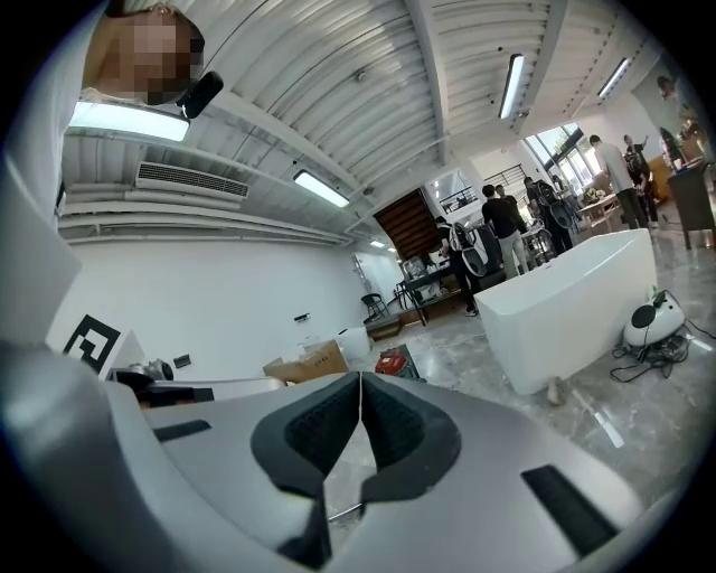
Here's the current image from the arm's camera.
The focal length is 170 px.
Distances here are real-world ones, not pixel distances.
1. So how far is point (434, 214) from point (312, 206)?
2.90 m
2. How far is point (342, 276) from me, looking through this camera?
4.39 m
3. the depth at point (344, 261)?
4.79 m
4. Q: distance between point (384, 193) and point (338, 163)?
1.50 m
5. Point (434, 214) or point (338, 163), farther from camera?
Point (434, 214)
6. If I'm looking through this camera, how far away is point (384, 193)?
3.43 m
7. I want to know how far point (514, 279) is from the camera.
1.20 m
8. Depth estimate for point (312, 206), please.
3.00 m
